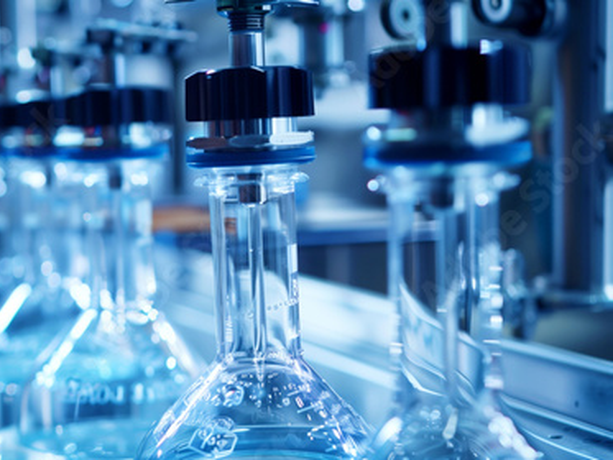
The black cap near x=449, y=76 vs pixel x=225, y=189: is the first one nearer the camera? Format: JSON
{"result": true}
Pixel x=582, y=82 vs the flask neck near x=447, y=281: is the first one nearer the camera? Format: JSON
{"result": false}
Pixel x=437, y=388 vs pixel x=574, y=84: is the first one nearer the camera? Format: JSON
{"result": true}
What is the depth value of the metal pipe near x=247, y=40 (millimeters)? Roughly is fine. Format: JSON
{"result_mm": 610}
